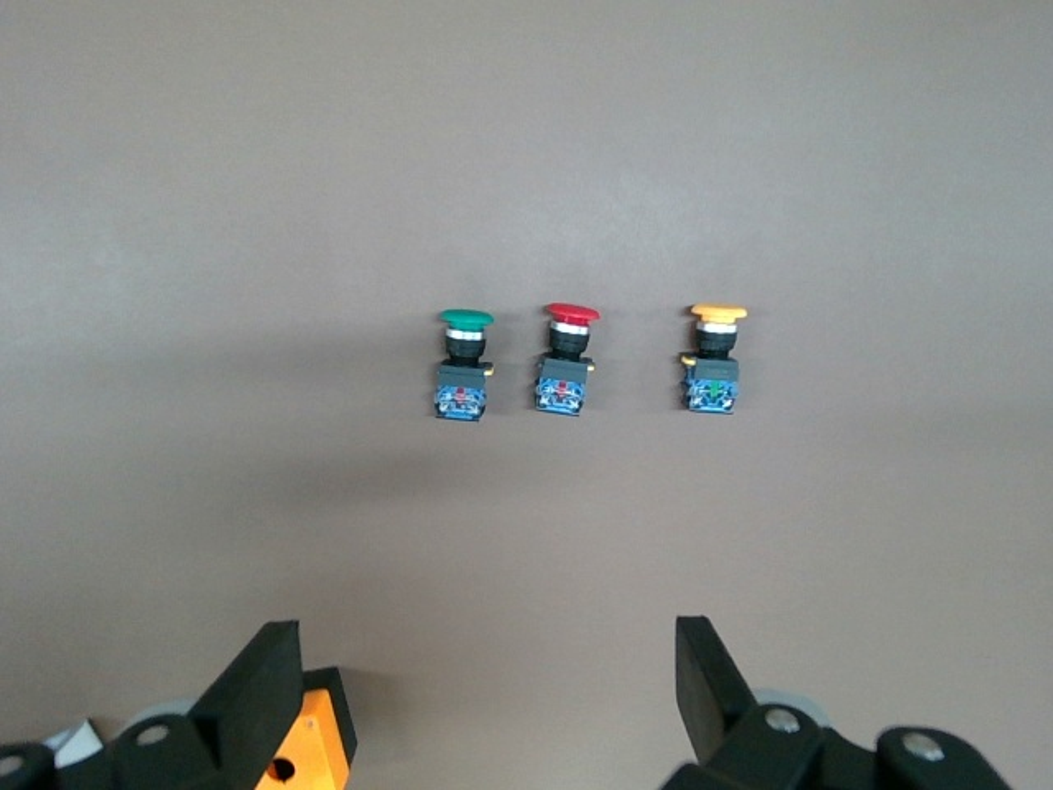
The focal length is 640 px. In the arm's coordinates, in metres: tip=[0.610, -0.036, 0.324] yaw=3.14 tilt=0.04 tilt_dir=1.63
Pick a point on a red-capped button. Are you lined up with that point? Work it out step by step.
Red-capped button: pixel (568, 313)
Where the gripper would land: (510, 409)
Error right in the picture ≈ 0.042 m
Error up in the picture ≈ 0.073 m
Picture right, in the arm's axes = (cos(yaw), sin(yaw)) = (cos(3.14), sin(3.14)) = (-1.000, 0.002)
Picture up, in the arm's axes = (-sin(yaw), cos(yaw)) = (-0.002, -1.000)
Move = error right · picture right + error up · picture up = 0.042 · (-1.000, 0.002) + 0.073 · (-0.002, -1.000) = (-0.042, -0.073) m
Target = tip + move = (0.610, -0.036) + (-0.042, -0.073) = (0.568, -0.109) m
Length of the move = √((-0.042)² + (-0.073)²) = 0.084 m
Lined up (within 0.02 m)? 0.084 ≥ 0.02, so no
